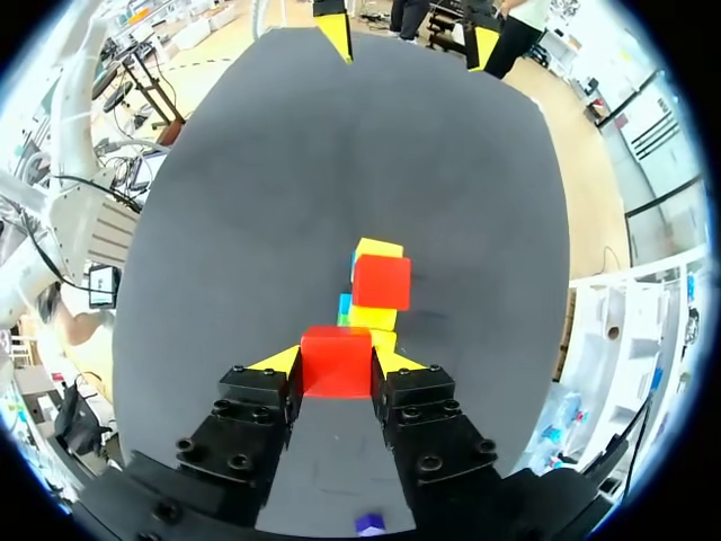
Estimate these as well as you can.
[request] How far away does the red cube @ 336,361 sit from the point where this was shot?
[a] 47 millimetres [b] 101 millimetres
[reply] [b]
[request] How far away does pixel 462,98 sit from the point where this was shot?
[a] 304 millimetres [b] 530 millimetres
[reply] [a]
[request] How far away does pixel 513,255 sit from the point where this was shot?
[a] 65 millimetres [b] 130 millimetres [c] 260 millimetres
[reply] [c]
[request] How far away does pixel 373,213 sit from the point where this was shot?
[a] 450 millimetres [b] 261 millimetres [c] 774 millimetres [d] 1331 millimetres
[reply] [b]
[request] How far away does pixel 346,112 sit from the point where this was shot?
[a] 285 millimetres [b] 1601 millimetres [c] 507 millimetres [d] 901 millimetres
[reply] [a]
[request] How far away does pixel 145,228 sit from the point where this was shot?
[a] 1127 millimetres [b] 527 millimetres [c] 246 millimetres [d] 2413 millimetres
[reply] [c]
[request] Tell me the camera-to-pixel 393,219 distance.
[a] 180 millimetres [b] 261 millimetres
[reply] [b]
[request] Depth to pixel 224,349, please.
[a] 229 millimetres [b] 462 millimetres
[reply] [a]
